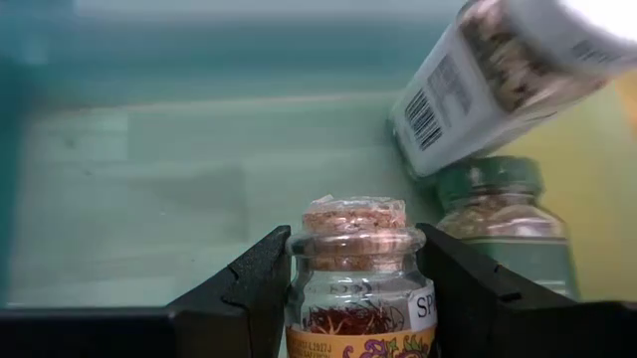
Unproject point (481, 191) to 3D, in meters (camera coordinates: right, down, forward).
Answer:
(0.069, 0.004, 0.138)

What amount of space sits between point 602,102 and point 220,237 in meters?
0.25

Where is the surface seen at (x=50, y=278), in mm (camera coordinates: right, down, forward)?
(-115, 41, 135)

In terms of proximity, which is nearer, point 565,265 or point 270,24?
point 565,265

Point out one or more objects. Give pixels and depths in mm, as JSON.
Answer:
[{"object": "spice jar", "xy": [356, 273], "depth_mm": 75}, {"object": "green-lidded jar", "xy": [503, 219], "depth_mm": 130}, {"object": "tilted bottle", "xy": [498, 80], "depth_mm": 101}]

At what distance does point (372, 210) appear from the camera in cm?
8.4

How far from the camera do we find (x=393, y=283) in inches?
2.87

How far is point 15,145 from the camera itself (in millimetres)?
143

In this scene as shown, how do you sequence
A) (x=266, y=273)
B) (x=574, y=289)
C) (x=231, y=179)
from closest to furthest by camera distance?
(x=266, y=273), (x=574, y=289), (x=231, y=179)

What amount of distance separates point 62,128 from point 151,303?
0.09 metres

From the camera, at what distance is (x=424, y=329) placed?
71 millimetres

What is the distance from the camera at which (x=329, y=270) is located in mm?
77

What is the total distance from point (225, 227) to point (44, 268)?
0.08 m

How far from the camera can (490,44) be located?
98 mm

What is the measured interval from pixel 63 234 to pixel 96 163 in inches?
1.34

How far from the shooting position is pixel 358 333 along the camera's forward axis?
0.224 ft

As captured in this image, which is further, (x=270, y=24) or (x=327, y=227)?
(x=270, y=24)

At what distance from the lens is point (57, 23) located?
0.549 feet
